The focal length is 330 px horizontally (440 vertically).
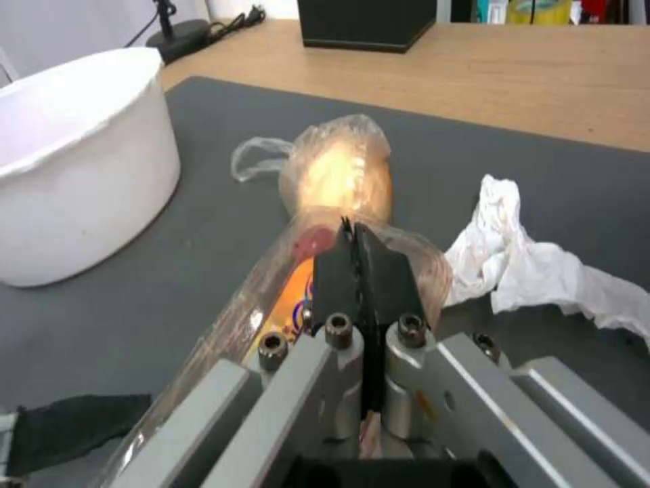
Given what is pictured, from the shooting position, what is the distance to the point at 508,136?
311 millimetres

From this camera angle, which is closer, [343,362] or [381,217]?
[343,362]

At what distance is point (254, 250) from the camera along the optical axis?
27.4 cm

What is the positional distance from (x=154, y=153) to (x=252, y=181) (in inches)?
3.74

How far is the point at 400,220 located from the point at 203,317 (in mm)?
161

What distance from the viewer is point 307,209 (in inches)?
9.48

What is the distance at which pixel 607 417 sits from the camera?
6.2 cm

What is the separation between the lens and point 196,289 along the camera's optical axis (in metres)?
0.261

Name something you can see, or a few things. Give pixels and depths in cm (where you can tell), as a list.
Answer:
- grey mat (203, 223): 31.1 cm
- clear tray (271, 305)
- wrapped bun (338, 169): 23.9 cm
- white bowl (74, 163): 25.2 cm
- crumpled tissue (535, 264): 18.1 cm

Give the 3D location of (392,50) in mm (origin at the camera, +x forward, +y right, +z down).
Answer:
(508, 103, -222)

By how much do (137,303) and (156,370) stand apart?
0.201 ft

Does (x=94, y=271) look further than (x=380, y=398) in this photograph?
Yes

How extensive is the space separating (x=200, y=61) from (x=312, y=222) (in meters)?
0.573

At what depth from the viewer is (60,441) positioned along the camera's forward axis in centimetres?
16.3

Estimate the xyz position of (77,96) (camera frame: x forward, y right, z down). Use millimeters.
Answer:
(389, -293, -130)

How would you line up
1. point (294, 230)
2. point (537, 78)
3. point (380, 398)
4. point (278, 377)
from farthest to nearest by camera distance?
point (537, 78), point (294, 230), point (380, 398), point (278, 377)

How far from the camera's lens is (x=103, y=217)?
0.933 ft

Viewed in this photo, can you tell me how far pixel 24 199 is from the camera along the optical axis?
0.241 metres
